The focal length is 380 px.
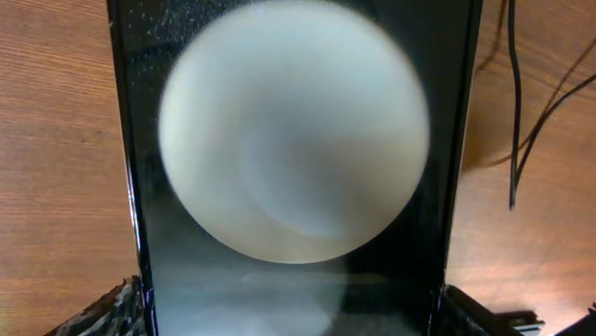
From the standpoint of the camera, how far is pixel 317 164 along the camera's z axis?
84 millimetres

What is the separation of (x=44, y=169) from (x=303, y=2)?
0.247 metres

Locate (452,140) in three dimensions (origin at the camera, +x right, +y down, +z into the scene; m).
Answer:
(0.034, -0.006, 0.084)

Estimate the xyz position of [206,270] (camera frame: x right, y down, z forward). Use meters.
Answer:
(-0.021, 0.024, 0.090)

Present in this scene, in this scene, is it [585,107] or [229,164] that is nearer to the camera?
[229,164]

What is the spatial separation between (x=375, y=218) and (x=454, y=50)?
1.57 inches

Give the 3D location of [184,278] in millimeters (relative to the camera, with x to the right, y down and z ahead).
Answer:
(-27, 26, 90)

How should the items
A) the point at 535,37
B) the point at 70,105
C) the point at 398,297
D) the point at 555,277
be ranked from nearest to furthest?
the point at 398,297 → the point at 70,105 → the point at 535,37 → the point at 555,277

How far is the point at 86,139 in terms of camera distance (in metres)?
0.253

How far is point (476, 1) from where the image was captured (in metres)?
0.077

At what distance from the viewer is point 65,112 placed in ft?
0.792

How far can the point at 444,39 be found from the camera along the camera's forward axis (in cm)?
7.8

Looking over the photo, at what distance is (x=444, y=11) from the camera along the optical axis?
0.076 meters

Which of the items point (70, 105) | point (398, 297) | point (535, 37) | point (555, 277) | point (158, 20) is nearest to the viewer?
point (158, 20)

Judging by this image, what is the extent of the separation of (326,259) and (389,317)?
2.4 cm

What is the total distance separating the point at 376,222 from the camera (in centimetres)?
8.9

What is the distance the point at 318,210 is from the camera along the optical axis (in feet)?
0.287

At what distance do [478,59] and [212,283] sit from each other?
1.053 ft

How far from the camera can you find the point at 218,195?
0.084 meters

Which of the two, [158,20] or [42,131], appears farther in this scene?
[42,131]

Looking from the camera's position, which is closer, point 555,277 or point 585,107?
point 585,107

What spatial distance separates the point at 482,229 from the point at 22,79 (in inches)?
17.68

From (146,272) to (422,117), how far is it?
0.072 m
